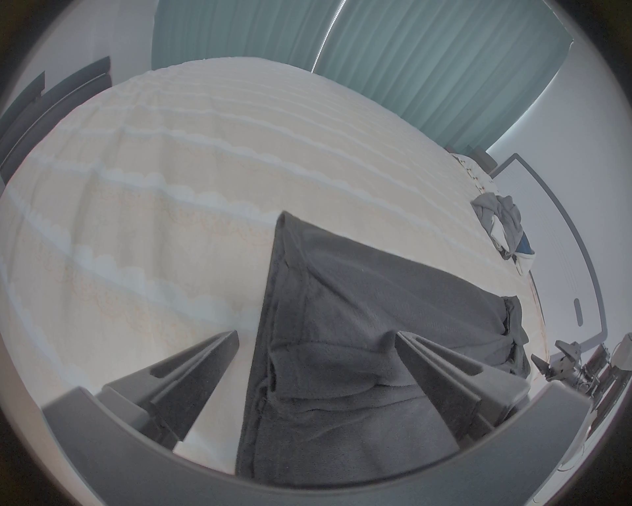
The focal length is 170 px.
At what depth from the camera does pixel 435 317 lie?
0.142 m

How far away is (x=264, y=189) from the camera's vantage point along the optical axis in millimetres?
143

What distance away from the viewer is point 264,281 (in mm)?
107

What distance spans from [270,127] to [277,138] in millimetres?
30

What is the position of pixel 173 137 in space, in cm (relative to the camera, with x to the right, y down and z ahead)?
(-15.2, -12.5, 12.9)

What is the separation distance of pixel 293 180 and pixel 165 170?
0.396 feet

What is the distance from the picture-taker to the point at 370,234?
0.166 m

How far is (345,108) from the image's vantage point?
393mm

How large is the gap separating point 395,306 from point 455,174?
2.755 ft

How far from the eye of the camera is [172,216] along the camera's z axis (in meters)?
0.099

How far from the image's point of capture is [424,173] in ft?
1.152

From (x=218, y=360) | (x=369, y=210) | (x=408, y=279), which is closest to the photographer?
(x=218, y=360)

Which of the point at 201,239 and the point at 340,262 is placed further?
the point at 340,262

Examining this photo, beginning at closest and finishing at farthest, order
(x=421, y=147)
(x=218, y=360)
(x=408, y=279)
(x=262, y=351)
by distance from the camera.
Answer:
(x=218, y=360)
(x=262, y=351)
(x=408, y=279)
(x=421, y=147)

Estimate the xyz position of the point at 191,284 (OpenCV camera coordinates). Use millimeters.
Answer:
(-73, 19, 88)

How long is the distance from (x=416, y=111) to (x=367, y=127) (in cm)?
128.1

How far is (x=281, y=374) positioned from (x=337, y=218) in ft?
0.436

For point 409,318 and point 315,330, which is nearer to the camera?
point 315,330

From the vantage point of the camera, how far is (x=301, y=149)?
19.4 centimetres

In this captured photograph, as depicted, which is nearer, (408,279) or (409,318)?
(409,318)

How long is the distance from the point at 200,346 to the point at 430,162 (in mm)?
673

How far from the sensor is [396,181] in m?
0.251

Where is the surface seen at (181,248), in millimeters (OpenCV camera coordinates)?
(-87, -3, 95)
